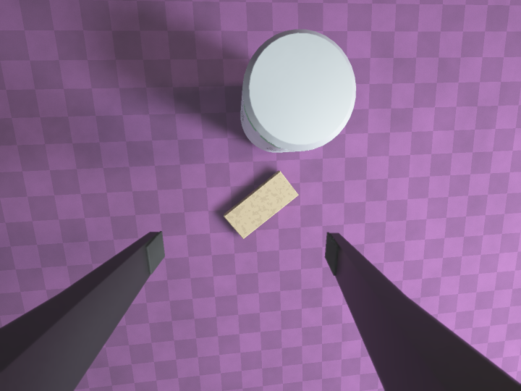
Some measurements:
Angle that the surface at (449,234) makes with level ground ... 0 deg
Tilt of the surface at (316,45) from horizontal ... 0 deg
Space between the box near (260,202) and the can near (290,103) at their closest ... 0.02 meters
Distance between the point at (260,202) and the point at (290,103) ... 0.13 meters
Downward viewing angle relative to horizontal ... 79 deg
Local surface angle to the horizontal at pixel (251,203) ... 0 deg
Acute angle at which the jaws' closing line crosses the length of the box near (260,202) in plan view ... 39 deg
